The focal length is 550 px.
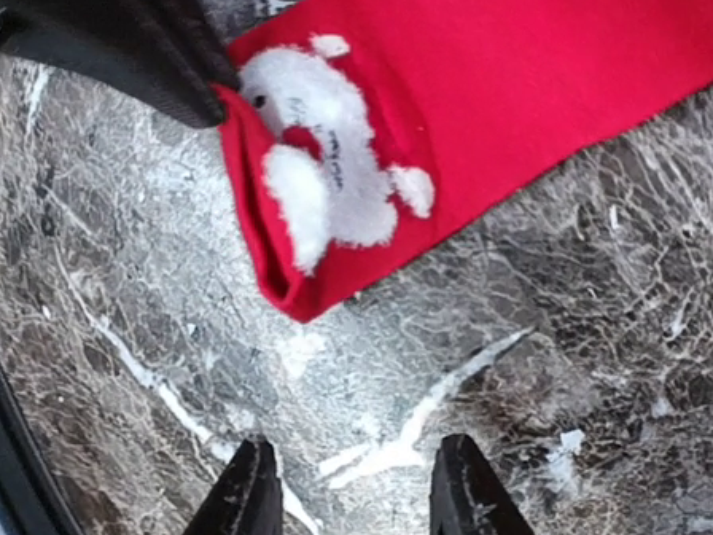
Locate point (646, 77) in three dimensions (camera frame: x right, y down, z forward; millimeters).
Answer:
(73, -48, 119)

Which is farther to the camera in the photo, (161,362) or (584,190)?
(161,362)

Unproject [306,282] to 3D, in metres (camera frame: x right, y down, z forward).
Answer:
(-0.011, 0.003, 0.120)

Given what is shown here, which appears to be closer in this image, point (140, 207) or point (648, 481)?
point (648, 481)

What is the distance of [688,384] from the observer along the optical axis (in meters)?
0.119

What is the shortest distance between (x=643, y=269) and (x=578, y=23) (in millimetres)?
65

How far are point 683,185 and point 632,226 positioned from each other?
1.8cm

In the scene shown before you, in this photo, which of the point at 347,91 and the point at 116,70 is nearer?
the point at 116,70

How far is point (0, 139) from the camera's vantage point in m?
0.198

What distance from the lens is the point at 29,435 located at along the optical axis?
190mm

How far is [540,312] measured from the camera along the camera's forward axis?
0.131m

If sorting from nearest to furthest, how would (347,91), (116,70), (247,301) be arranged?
1. (116,70)
2. (347,91)
3. (247,301)

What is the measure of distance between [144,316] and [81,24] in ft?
0.340

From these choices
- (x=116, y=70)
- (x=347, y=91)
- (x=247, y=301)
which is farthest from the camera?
(x=247, y=301)

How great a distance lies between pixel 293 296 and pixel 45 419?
0.139m

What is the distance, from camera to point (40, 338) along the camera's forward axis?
0.187 m

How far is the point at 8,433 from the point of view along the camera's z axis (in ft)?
0.641

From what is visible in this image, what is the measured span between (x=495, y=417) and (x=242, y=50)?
0.404 feet

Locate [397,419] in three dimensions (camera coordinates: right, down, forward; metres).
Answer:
(0.011, 0.041, 0.143)

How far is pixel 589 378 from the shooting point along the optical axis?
127mm

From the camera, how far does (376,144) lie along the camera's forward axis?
137 mm

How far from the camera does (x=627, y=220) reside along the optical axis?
0.409 feet
